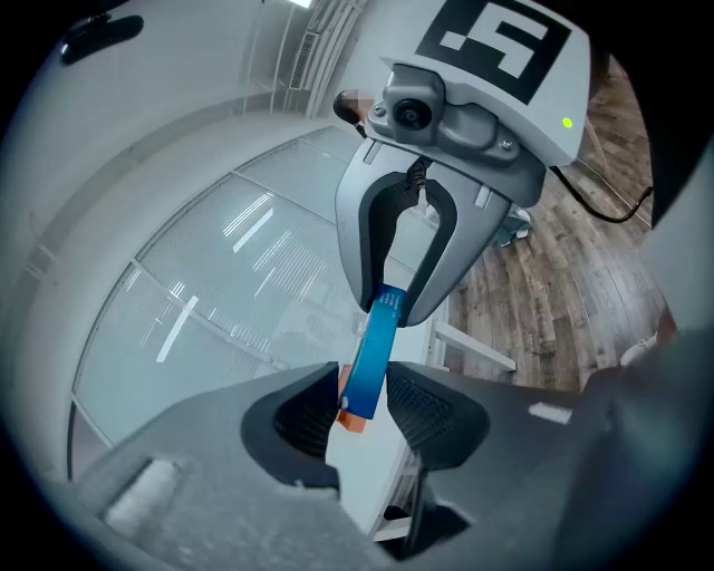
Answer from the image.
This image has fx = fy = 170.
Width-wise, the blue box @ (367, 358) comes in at 0.8 inches.
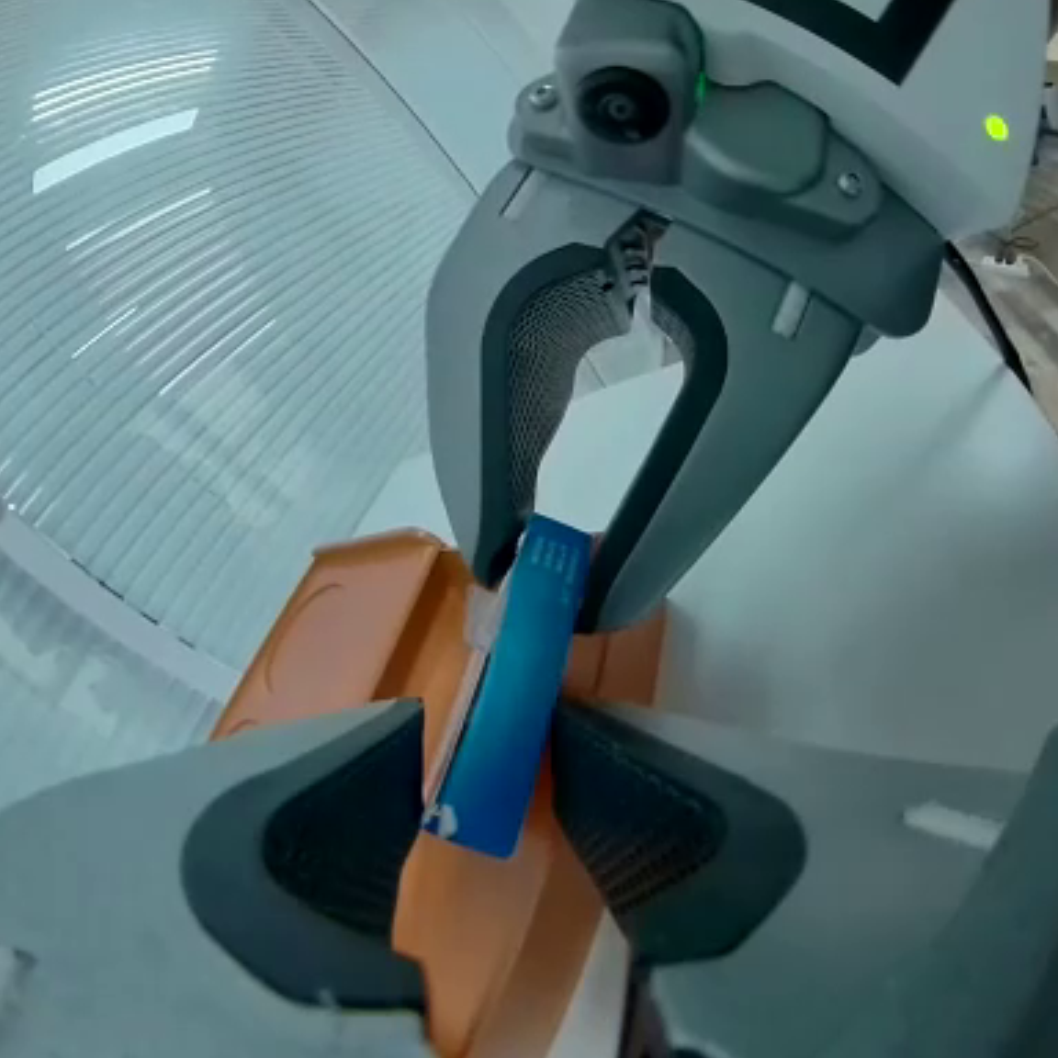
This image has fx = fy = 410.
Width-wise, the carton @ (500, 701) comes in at 0.6 inches.
